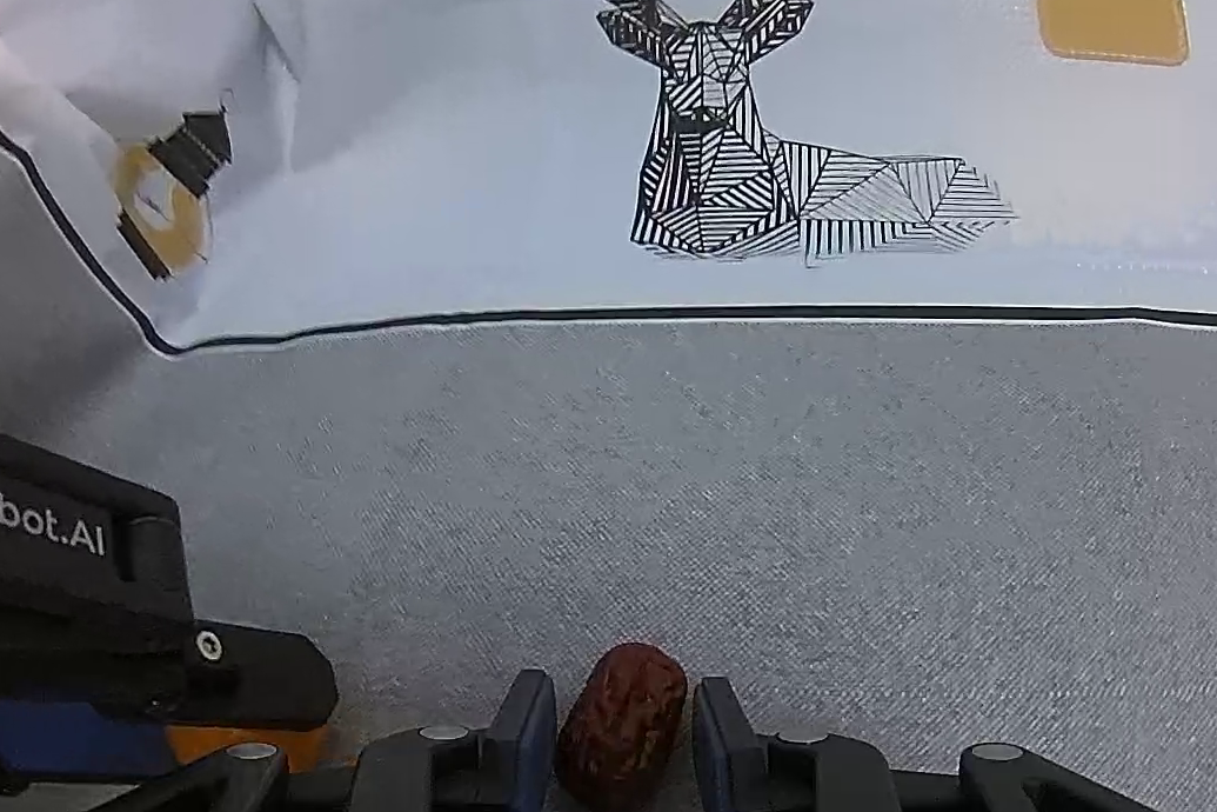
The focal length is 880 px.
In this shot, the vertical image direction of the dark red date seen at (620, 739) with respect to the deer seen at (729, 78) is down.
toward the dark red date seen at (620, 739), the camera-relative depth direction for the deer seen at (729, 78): closer
